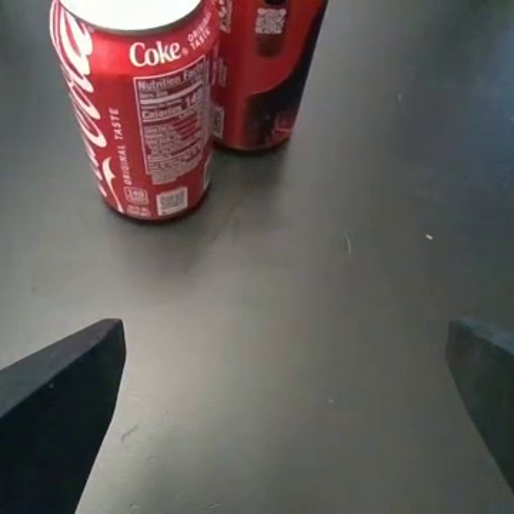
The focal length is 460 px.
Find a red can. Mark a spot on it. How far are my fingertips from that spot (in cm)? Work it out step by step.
Where the fingertips would meet: pixel (289, 343), depth: about 11.0 cm
Red can: pixel (136, 44), depth: about 16.1 cm
Forward = object depth - fingertip depth = 16.1 - 11.0 = 5.1 cm
Right of the fingertips: about -4.9 cm
Down from the fingertips: about -9.5 cm
Total distance = sqrt(forward^2 + right^2 + down^2) = sqrt(5.1^2 + (-4.9)^2 + (-9.5)^2) = 11.8 cm
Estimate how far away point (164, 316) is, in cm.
23.7
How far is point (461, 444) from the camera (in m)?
0.224
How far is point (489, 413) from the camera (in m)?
0.090
